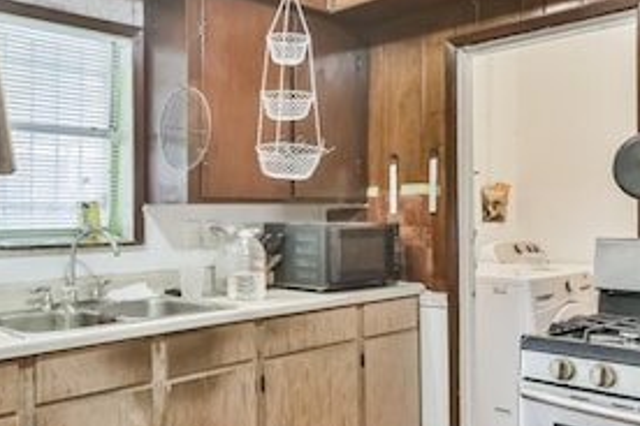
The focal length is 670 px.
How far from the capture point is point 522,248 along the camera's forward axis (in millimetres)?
4110

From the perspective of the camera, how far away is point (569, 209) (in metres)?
4.43

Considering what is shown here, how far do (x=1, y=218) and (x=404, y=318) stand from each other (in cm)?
185

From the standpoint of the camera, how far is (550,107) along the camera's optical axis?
451cm

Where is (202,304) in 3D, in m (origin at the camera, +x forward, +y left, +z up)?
(2.66, 0.48, -0.37)

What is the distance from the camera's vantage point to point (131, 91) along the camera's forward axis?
2872mm

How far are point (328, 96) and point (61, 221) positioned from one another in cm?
142

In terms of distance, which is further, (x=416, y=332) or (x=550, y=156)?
(x=550, y=156)

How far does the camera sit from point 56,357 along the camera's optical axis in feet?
6.25

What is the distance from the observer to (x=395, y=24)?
135 inches

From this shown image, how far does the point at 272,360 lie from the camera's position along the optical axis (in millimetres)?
2601

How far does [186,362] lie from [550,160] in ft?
10.0

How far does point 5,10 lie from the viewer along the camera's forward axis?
245 cm

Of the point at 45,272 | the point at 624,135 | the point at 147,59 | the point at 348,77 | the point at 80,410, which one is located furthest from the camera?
the point at 624,135

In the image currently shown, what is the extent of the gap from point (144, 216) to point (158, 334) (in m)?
0.83

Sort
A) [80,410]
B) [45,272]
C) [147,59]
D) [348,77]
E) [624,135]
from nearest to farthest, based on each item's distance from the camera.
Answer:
[80,410]
[45,272]
[147,59]
[348,77]
[624,135]

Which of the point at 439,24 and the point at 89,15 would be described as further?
the point at 439,24

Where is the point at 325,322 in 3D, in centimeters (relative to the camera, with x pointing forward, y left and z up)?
(282, -1, -46)

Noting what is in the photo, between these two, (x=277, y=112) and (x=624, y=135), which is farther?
(x=624, y=135)

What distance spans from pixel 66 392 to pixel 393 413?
1691 millimetres

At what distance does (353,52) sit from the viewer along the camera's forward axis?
137 inches

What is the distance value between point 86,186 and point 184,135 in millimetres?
473

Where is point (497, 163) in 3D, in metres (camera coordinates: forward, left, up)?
(4.68, -1.15, 0.33)
